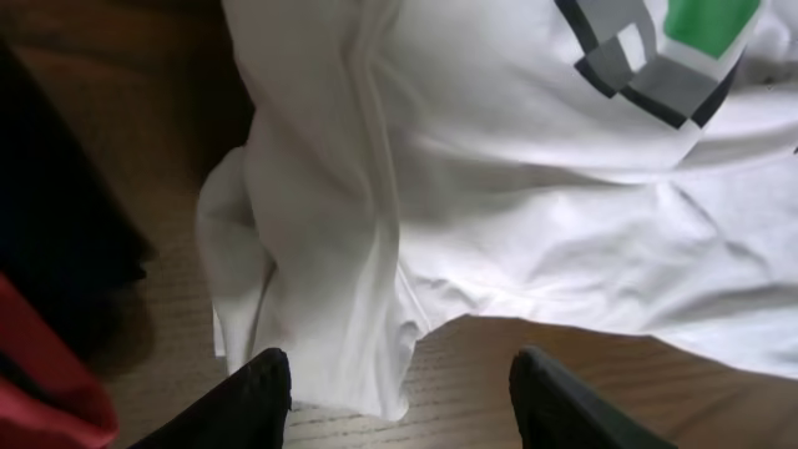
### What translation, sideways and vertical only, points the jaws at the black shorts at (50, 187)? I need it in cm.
left by 10.4 centimetres; up by 2.9 centimetres

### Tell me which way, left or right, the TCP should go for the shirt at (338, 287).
left

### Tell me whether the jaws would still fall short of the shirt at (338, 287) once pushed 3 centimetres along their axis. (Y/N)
Y

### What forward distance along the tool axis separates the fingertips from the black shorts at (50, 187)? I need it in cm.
~4.1 centimetres

